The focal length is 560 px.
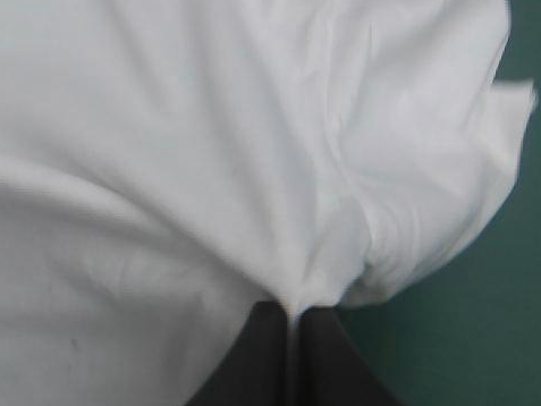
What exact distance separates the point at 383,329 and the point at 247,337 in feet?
0.682

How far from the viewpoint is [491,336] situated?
28.7 cm

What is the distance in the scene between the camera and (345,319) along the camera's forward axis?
11.71 inches

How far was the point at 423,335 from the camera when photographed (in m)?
0.291

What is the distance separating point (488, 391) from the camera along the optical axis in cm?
28.5

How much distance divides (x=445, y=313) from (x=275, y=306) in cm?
20.1

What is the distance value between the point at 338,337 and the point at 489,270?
0.214 m

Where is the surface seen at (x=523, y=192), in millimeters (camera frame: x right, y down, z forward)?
(131, -6, 289)

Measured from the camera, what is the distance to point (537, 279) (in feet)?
0.937

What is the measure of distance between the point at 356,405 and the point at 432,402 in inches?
9.14

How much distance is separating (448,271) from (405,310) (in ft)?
0.099

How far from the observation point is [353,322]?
297 millimetres

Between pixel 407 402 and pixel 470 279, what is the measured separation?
7.1 centimetres

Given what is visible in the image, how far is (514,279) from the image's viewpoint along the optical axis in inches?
11.30

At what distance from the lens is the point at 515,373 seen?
284 mm

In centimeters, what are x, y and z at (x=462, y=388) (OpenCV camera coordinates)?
(9.8, 9.5, 28.7)

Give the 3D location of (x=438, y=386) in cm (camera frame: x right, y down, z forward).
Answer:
(8.6, 9.4, 28.8)

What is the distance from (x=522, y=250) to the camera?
0.288m
